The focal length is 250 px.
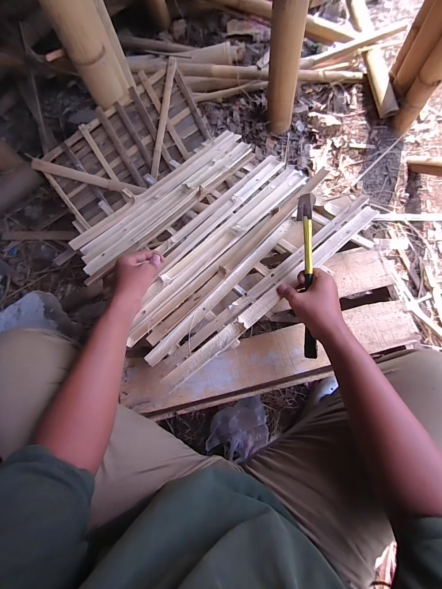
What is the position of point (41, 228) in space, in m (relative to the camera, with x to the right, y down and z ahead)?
(-0.696, -0.254, 0.960)

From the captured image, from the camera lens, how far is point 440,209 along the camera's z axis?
90.3cm

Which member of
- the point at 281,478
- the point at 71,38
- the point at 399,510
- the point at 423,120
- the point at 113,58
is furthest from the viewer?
the point at 423,120

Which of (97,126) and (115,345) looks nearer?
(115,345)

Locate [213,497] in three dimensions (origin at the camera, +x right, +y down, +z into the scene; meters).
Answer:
(-0.011, 0.276, 0.337)

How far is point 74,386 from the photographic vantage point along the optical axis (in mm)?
344

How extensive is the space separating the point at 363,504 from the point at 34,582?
38.5 cm

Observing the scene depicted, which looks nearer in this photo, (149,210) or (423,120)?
(149,210)

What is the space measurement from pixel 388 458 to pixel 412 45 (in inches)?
47.73

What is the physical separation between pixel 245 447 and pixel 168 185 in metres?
0.753

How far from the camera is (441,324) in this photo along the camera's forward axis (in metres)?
0.802

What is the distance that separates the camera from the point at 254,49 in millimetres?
1133

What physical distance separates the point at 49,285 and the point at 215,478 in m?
0.865

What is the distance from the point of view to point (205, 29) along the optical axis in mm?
1160

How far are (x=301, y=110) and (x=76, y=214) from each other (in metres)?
0.951

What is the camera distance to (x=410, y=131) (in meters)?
1.002

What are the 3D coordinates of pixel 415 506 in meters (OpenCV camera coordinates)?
(0.224, 0.245, 0.286)

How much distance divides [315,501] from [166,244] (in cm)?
51.4

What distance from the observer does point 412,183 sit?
3.072 feet

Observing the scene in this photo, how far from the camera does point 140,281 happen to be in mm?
416

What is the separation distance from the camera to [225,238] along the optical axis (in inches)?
20.40

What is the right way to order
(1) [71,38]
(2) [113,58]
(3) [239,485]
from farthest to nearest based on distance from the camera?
(2) [113,58] > (1) [71,38] > (3) [239,485]

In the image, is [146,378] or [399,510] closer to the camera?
[399,510]
